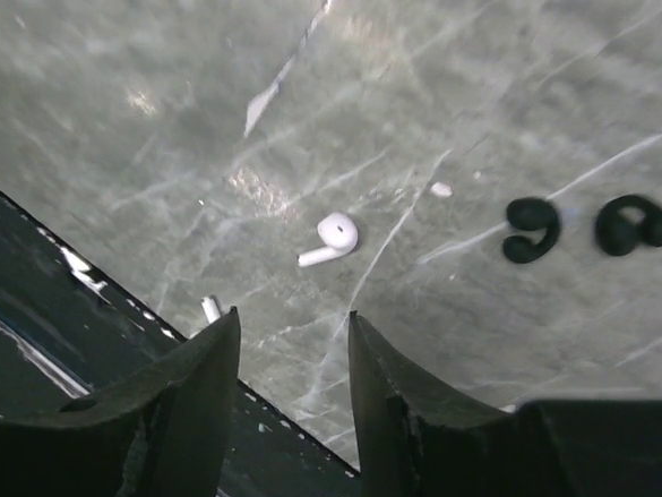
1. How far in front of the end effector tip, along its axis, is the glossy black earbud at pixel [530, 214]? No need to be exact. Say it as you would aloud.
five centimetres
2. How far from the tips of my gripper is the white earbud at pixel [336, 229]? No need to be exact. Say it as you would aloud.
six centimetres
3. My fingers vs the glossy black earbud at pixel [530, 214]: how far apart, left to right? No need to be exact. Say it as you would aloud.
nine centimetres to the right
